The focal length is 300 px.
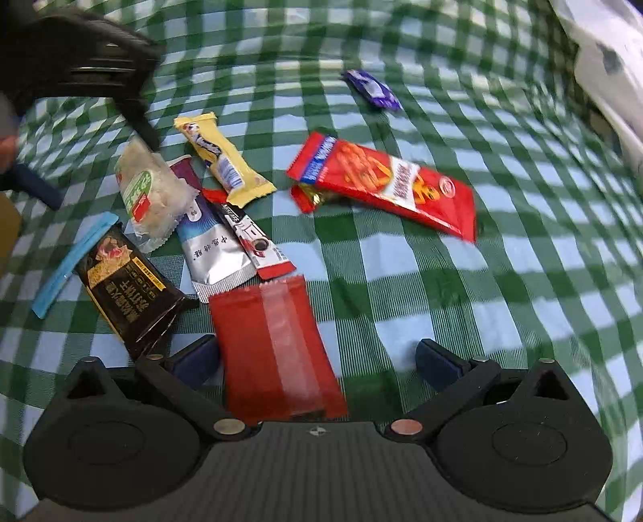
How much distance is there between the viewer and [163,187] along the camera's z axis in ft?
0.591

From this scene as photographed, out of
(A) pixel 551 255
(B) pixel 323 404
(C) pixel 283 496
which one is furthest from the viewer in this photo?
(A) pixel 551 255

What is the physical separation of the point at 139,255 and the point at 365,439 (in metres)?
0.173

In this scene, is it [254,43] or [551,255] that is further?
[254,43]

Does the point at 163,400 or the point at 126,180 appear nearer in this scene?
the point at 163,400

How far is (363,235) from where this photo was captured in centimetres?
19.2

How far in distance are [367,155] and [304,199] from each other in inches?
2.38

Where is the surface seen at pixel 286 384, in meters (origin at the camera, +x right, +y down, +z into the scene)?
(-0.014, 0.052, 0.127)

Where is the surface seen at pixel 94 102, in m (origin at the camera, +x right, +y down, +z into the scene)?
(-0.361, -0.267, 0.325)

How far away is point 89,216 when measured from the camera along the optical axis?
8.38 inches

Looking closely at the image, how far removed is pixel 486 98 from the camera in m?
0.351

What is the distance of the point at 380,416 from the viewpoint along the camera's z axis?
12.5 cm

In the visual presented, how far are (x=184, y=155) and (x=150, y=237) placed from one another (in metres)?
0.110

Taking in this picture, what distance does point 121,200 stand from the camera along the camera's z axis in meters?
0.222

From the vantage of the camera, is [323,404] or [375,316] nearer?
[323,404]

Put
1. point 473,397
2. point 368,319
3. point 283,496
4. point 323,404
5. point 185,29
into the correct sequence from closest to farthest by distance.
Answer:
point 283,496 < point 473,397 < point 323,404 < point 368,319 < point 185,29

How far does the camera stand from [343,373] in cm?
13.9

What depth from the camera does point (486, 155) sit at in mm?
258

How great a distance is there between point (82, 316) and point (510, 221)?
32.6 cm

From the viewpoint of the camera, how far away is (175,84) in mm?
341

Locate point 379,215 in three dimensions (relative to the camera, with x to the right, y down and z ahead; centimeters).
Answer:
(4.2, -3.6, 20.2)

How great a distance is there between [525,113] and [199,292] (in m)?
0.490

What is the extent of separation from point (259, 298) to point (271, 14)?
0.410 metres
